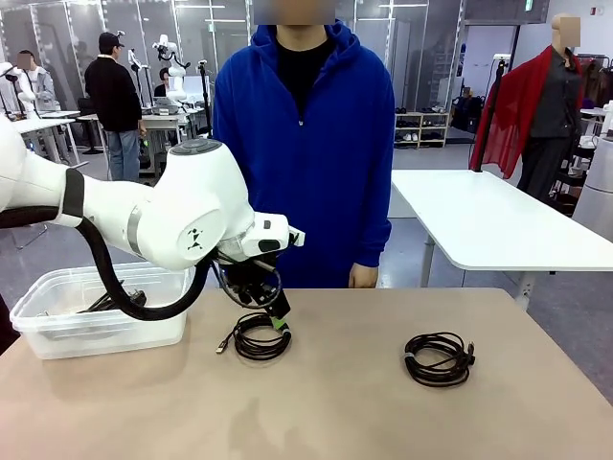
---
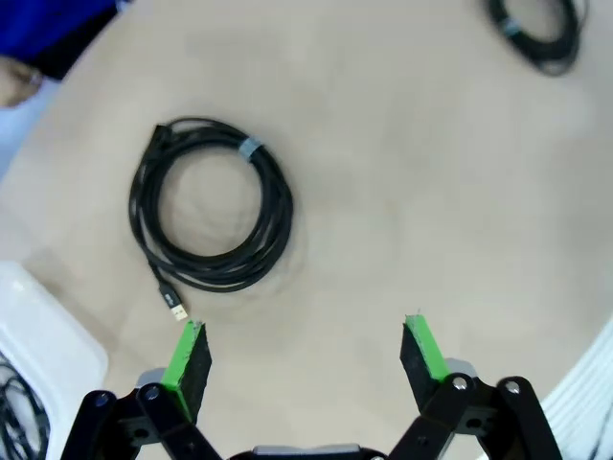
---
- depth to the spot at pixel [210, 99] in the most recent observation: 27.0 cm
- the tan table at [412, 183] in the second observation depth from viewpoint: 26.9 cm
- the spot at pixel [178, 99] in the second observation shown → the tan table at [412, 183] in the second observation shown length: 21.0 cm
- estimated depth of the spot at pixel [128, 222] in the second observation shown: 28.1 cm
